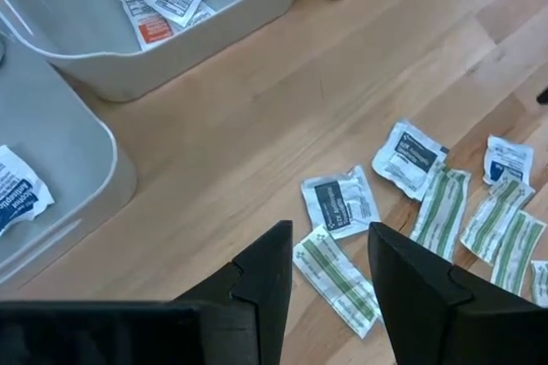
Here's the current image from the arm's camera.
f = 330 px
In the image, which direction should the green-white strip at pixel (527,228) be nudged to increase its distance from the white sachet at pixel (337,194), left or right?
right
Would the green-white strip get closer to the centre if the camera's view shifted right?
yes
